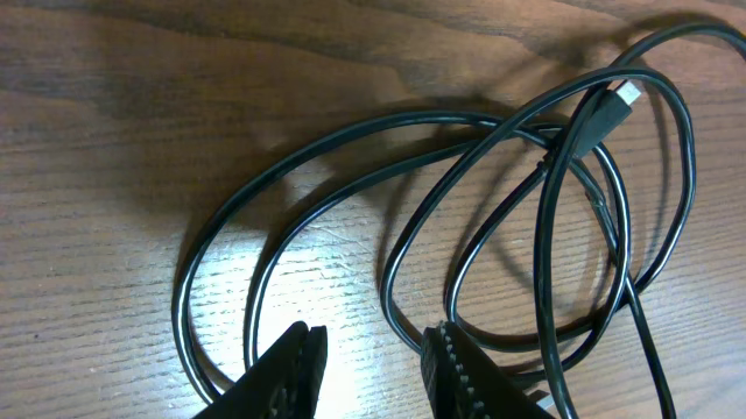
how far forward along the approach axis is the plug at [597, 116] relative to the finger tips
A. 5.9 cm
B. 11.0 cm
A
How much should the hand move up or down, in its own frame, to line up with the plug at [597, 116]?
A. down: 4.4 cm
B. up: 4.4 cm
B
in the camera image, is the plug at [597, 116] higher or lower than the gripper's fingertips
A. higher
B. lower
A
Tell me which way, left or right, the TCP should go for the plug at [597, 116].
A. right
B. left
A
